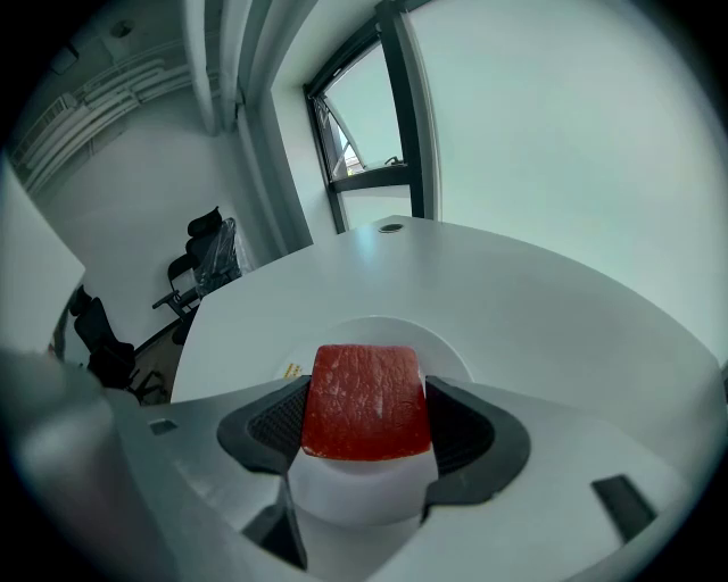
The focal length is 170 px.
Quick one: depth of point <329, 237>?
Point <329, 237> has a depth from the camera of 147 centimeters.

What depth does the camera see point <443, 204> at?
The depth at point <443, 204> is 69 centimeters.

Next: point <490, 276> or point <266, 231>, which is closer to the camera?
Of point <490, 276> and point <266, 231>, the shallower in depth is point <490, 276>.

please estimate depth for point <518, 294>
The distance from the camera to point <518, 294> is 16 centimeters.

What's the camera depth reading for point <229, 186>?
From the viewpoint of this photo, point <229, 186> is 149 centimeters away.

